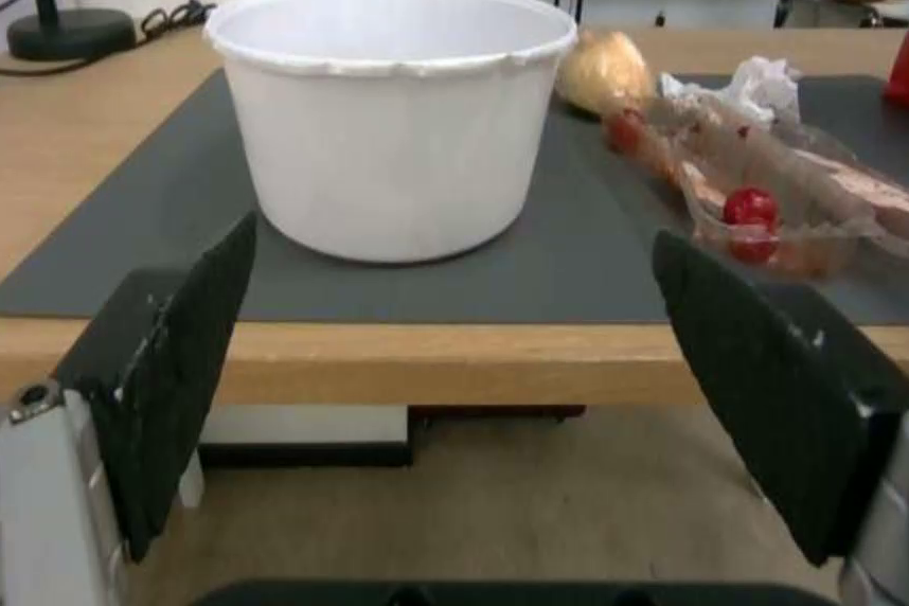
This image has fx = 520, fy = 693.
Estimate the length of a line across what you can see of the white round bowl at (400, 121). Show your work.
Actual size ≈ 17.5 cm
Edge pixels: (238, 121), (542, 121)
Size in pixels = 542 - 238 = 304 px
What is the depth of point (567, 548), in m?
1.092
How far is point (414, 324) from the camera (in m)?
0.277
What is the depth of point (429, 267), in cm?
30.9
